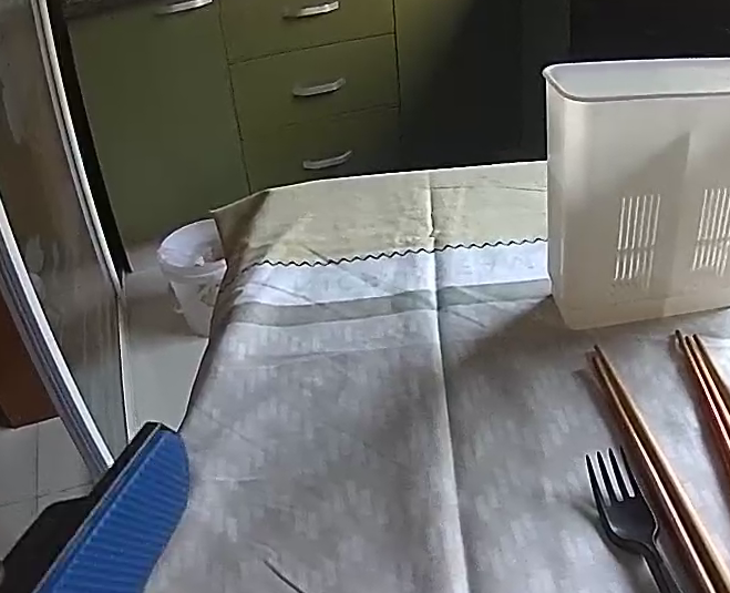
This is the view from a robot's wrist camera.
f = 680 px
the depth at the surface at (596, 574) (centimeters)? Leave out the unit. Answer: 28.1
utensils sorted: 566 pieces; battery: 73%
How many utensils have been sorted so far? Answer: So far, 566 pieces have been sorted.
is the cloth-covered counter at (362, 513) nearer to camera compared to the surface at (328, 421) Answer: Yes.
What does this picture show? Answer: It shows a table covered with a pale grey cloth, holding a white plastic container, a black fork and some chopsticks, with green cabinets behind it.
Guess how far the surface at (193, 419) is from the lens. Measure in centimeters. Leave out the unit. Answer: 39.8
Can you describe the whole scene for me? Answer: A cloth-covered table fills most of the view, with a tall white slotted container, wooden chopsticks and a black fork on its right side. Behind it are green cabinets and drawers with silver handles, and a white bucket stands on the floor to the left. A blue ridged gripper finger pokes in at the lower left, near a framed glass panel.
Tell me: the surface at (594, 163) or the surface at (608, 521), which is nearer the camera? Answer: surface at (608, 521)
